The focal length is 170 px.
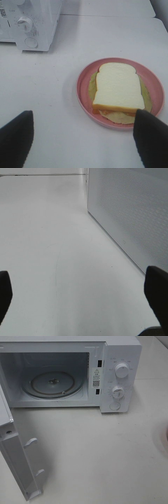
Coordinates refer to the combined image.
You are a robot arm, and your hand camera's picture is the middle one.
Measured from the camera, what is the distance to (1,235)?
485mm

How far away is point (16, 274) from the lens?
0.408 metres

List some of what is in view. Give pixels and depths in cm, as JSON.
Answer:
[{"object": "door", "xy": [142, 213], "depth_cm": 33.9}]

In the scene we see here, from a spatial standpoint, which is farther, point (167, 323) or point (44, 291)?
point (44, 291)

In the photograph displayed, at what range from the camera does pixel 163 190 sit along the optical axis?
276 millimetres

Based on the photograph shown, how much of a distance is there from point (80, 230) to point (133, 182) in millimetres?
215

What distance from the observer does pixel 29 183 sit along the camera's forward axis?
0.655 meters

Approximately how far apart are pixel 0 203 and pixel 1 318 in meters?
0.560

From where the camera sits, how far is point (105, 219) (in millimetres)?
471

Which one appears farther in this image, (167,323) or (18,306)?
(18,306)

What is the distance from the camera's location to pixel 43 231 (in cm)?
49.7

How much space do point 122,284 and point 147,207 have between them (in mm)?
176

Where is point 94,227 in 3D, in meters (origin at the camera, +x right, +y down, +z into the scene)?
(0.032, -0.073, 0.511)

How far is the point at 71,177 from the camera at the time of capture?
68.5 cm

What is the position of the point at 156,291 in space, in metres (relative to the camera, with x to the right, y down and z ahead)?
(0.045, 0.024, 0.111)

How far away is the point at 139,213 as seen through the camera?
13.58 inches

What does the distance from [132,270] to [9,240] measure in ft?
1.100

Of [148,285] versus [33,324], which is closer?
[148,285]
